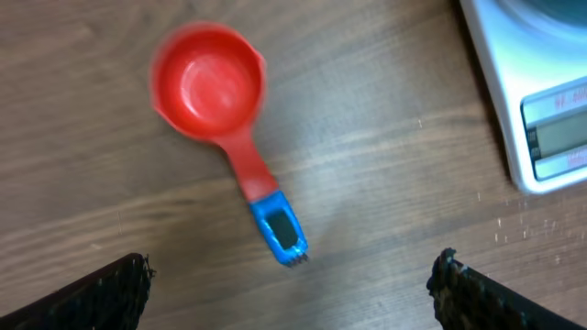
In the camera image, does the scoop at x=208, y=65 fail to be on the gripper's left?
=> No.
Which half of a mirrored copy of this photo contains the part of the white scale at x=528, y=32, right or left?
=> Left.
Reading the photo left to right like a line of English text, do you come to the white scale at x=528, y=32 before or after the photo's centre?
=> After.
